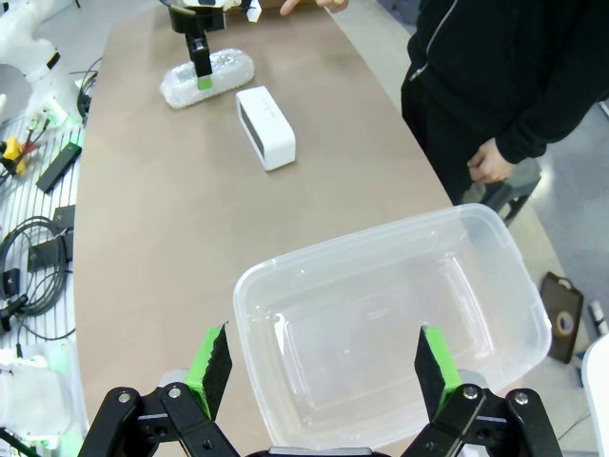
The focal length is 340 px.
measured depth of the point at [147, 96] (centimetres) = 61.3
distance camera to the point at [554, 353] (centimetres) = 121.0
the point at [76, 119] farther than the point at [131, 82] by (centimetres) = 13.6
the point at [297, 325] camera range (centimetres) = 42.2
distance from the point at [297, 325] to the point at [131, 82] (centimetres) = 62.0
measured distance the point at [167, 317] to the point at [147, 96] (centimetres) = 45.6
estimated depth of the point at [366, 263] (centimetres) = 42.2
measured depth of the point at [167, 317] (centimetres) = 42.6
